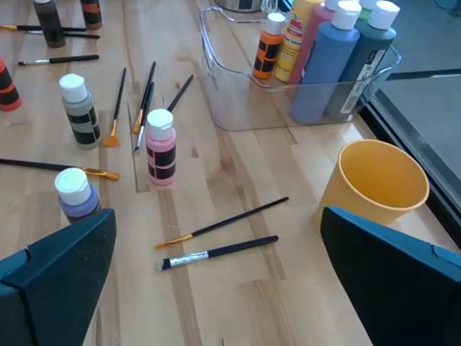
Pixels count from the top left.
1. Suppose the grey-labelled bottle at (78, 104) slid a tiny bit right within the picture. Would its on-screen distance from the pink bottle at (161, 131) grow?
no
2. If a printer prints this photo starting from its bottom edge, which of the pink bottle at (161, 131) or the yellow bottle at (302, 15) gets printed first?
the pink bottle
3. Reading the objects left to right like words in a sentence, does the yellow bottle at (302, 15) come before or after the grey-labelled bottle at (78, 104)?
after
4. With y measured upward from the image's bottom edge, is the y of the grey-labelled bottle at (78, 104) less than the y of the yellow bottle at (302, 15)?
yes
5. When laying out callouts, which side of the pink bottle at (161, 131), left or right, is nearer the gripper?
right
